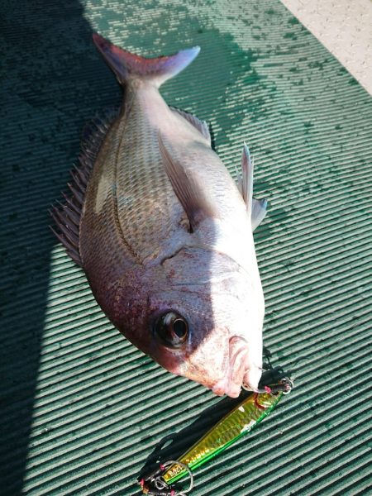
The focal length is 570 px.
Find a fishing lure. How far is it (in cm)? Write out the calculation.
Location: (217, 439)
Edge pixels: (148, 495), (290, 379)
Size in pixels = sqrt((290 - 148)**2 + (495 - 379)**2) = 183 px
True size ~ 12.0 cm
Distance = focal length * true size / size in pixels = 570 * 12.0 / 183 = 37.4 cm
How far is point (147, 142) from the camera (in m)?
0.428
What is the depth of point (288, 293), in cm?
44.5
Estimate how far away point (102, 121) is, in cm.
47.7
